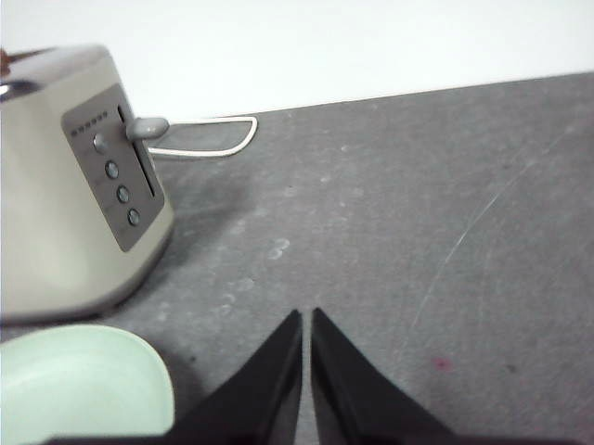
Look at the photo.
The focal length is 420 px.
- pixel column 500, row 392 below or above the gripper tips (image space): below
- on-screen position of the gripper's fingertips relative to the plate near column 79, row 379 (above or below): above
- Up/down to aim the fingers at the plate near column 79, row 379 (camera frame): down
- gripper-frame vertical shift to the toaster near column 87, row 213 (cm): 3.0 down
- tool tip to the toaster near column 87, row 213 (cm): 23.3
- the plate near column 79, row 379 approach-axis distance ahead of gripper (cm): 12.0
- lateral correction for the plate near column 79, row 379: left
